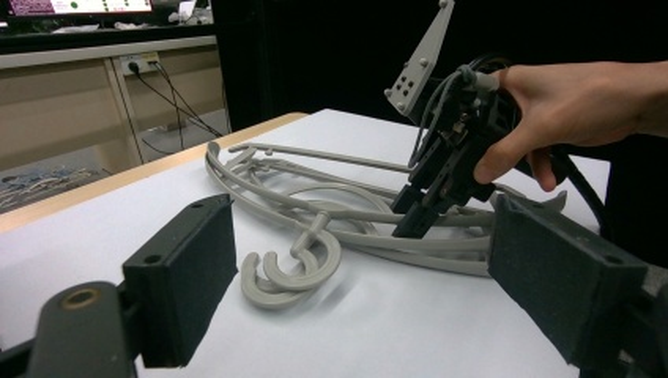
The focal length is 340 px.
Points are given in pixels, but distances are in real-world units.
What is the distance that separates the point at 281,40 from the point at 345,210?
47.17 inches

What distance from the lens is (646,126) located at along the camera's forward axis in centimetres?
23.5

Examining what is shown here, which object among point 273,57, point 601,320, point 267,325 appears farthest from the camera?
point 273,57

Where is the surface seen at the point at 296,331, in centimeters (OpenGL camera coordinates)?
(-2.5, -10.3, -24.3)

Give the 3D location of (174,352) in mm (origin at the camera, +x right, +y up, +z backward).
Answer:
(-32, -33, -68)

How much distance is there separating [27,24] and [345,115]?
5.631 feet

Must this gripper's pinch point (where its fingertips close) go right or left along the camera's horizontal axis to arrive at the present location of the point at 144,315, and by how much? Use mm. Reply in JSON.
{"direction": "left", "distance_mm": 48}

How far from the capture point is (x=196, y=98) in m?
1.673

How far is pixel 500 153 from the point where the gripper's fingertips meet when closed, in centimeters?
16.7

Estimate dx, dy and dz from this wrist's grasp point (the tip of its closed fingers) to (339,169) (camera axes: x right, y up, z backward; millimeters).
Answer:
(-1, 33, -357)

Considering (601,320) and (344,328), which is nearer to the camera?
(601,320)

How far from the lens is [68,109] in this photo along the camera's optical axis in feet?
4.306

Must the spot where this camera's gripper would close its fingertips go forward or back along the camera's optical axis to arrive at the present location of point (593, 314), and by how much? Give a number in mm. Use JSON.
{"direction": "back", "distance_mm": 46}

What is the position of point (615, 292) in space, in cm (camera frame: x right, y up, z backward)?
(5.4, -2.0, -6.4)

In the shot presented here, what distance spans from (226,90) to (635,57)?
1290 mm

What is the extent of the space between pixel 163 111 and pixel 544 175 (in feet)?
5.420

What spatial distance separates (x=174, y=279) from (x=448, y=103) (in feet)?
0.731

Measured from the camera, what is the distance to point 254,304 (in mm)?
264

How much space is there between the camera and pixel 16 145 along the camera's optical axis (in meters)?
1.237

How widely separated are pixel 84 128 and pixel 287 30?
2.998 ft

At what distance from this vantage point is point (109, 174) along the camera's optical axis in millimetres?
1802

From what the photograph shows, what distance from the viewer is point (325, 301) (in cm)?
26.7

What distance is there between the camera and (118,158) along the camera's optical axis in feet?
5.422

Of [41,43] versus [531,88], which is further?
[41,43]

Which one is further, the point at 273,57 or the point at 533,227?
the point at 273,57

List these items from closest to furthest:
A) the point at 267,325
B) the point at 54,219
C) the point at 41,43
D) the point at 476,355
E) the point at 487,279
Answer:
the point at 476,355 < the point at 267,325 < the point at 487,279 < the point at 54,219 < the point at 41,43

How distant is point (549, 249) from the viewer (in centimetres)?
7.7
